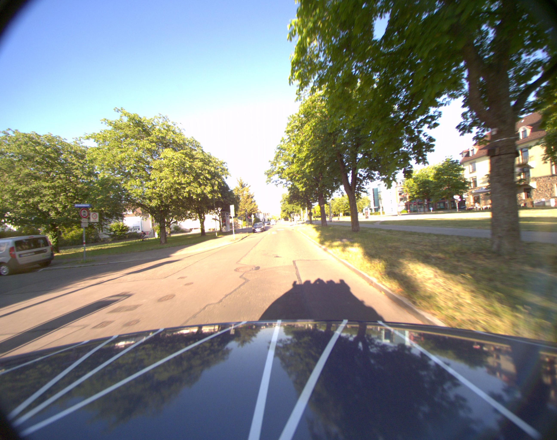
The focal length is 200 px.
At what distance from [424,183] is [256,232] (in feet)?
119

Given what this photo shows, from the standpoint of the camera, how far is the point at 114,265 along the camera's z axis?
10.6 m

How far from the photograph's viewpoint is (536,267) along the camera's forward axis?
4013 mm

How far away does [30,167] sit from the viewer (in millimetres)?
15389

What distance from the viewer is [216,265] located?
7.70 m

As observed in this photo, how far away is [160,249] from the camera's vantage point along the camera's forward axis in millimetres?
14981

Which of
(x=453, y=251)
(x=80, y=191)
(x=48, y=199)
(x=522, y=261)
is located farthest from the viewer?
(x=80, y=191)

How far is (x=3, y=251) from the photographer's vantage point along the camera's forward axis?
377 inches

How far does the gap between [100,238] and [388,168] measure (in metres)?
42.3

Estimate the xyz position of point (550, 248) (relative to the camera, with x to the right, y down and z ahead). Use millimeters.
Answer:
(7496, 721, 5411)

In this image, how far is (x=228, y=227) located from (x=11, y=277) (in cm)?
2443

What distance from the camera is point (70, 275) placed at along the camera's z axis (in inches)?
346

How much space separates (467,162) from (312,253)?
184ft

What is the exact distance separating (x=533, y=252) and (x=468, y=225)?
380 inches

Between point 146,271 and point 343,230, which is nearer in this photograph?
point 146,271

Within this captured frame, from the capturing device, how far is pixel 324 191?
23.5 m

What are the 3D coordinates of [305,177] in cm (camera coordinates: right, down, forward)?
(264, -446, 1976)

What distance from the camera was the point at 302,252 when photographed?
9787 mm

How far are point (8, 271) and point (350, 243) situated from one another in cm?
1724

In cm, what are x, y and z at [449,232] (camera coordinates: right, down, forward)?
(853, 54, 983)

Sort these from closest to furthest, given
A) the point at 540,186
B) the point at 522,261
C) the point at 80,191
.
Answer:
the point at 522,261
the point at 80,191
the point at 540,186

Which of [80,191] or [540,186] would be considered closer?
[80,191]

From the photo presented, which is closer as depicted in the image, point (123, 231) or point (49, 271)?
point (49, 271)
